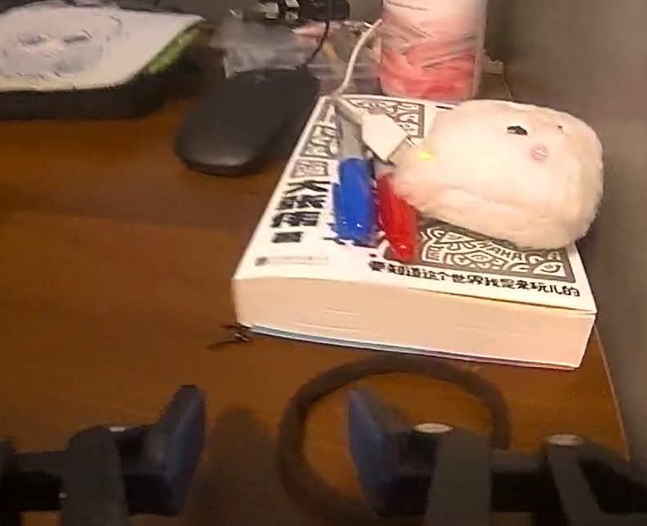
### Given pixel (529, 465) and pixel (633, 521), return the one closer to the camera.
pixel (633, 521)

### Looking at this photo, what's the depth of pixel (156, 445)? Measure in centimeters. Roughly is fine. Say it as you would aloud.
nine centimetres

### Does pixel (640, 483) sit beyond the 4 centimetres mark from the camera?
yep

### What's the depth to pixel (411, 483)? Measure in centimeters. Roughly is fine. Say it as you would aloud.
nine centimetres

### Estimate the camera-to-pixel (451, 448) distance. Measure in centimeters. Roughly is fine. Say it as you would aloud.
nine centimetres

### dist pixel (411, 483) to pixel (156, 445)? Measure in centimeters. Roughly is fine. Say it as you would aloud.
four centimetres

